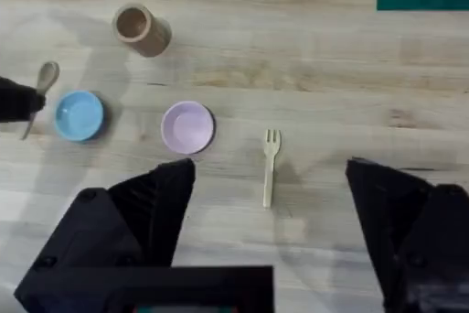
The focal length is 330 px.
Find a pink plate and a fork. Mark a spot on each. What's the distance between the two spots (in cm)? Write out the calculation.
Pink plate: at (187, 120), depth ≈ 50.2 cm
Fork: at (273, 134), depth ≈ 49.3 cm
Gap in the image plane ≈ 13.1 cm
Depth gap = 50.2 − 49.3 = 0.9 cm
Straight-line distance = √(gap in the image plane² + depth gap²) = √(13.1² + 0.9²) = 13.1 cm
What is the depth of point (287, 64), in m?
0.50
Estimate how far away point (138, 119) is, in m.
0.52
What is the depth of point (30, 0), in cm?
55.1
